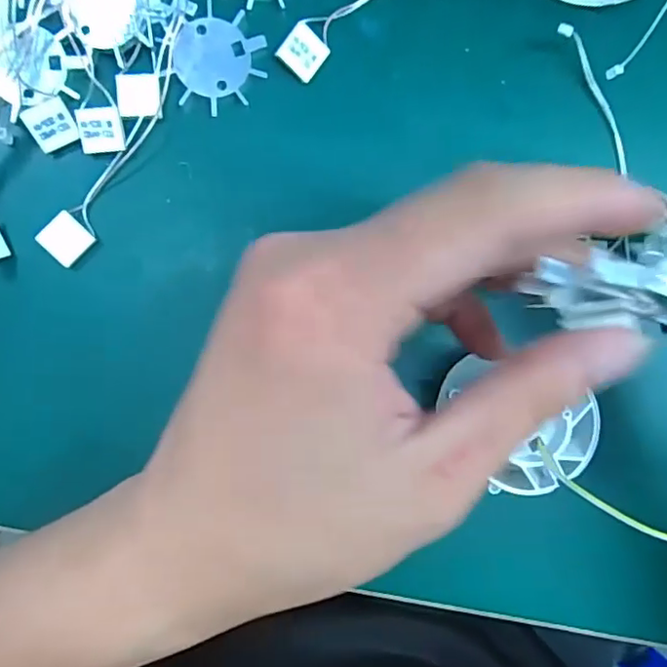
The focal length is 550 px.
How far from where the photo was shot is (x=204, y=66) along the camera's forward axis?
208mm

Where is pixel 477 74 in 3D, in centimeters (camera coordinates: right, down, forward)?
(5.8, -10.4, 22.3)

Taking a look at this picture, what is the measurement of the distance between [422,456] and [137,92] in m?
0.171

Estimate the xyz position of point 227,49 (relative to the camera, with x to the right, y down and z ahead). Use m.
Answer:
(-0.040, -0.107, 0.209)

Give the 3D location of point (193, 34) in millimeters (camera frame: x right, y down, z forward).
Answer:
(-52, -112, 207)

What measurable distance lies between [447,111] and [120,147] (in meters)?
0.129

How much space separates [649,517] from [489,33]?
221 millimetres

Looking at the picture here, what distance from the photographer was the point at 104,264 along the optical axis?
217 millimetres

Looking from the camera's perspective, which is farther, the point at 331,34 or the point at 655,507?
the point at 655,507

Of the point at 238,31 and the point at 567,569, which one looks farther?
the point at 567,569

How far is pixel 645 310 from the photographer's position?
0.427 ft

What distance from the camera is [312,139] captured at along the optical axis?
0.221m

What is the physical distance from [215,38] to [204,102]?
0.024 metres

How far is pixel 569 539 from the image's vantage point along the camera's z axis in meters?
0.240

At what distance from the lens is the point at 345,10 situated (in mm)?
214

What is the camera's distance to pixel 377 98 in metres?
0.221

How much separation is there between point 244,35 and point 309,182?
0.194ft

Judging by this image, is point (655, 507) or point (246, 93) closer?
point (246, 93)

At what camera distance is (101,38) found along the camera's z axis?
20.1 cm

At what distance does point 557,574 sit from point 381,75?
0.222 meters

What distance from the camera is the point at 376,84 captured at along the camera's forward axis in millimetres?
220
